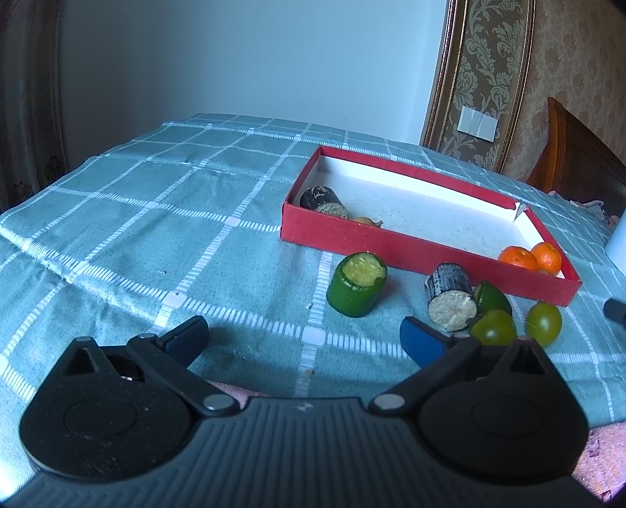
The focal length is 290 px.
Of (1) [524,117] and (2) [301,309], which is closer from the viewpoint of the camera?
(2) [301,309]

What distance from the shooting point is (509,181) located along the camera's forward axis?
1.875ft

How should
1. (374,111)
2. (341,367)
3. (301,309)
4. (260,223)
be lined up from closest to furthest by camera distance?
1. (341,367)
2. (301,309)
3. (260,223)
4. (374,111)

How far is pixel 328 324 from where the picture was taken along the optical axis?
6.80 inches

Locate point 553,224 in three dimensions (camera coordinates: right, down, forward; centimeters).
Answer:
(47.8, -4.5, 40.8)

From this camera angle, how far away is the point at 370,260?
18.2cm

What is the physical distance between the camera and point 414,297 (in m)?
0.203

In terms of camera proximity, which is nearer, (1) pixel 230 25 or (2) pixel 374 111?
(1) pixel 230 25

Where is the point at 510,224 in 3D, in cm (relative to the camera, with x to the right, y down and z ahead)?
(29.6, -3.4, 34.2)

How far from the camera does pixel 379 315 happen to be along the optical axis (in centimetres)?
18.5

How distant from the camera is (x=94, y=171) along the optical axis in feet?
1.022

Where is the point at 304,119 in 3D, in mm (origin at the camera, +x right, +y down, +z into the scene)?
(0, -388, 821)

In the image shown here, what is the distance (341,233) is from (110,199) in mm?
241

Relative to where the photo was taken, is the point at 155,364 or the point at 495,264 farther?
the point at 495,264

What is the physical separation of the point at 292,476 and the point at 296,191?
0.237 meters

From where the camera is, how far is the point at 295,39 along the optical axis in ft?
2.225

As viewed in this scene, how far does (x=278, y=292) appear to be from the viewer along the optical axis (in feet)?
0.618

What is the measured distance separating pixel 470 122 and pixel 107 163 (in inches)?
38.56

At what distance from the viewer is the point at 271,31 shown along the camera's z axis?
0.657m

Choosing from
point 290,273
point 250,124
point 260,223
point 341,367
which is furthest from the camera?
point 250,124

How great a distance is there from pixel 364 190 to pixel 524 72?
0.972 metres

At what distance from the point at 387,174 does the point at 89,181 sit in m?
0.388
